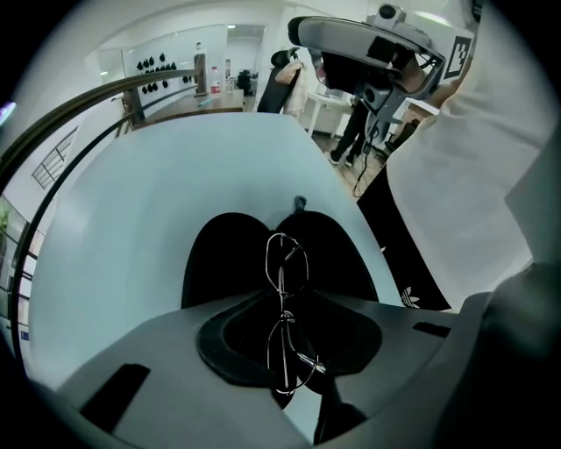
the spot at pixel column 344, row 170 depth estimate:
158.9 cm.
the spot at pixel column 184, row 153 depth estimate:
22.8 cm.
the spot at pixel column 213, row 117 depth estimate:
34.7 cm.
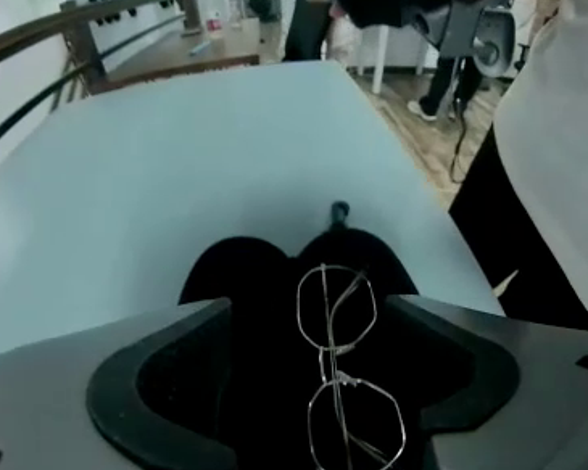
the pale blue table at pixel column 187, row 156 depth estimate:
29.8 cm.
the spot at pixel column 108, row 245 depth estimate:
22.2 cm.
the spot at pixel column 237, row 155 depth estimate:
29.1 cm.
